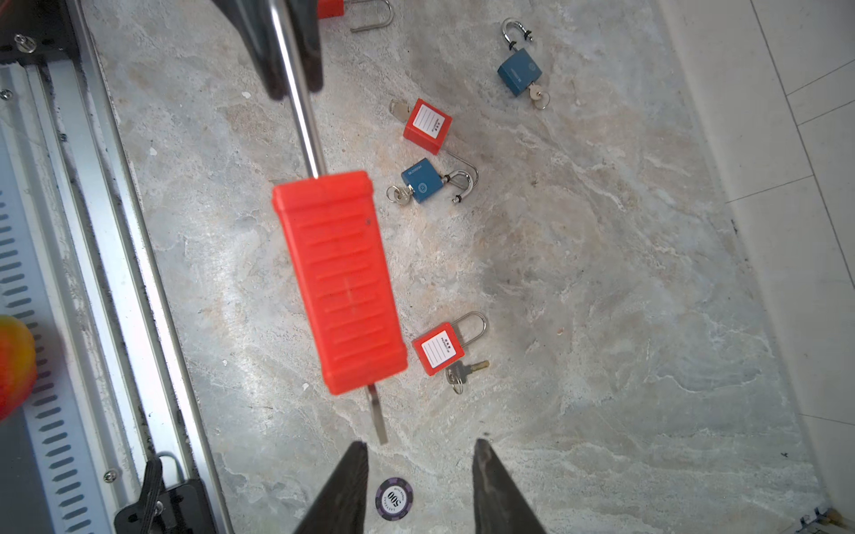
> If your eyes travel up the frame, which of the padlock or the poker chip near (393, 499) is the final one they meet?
The padlock.
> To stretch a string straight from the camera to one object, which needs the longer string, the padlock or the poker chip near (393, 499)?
The poker chip.
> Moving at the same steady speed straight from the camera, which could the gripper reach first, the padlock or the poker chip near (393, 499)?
The padlock.
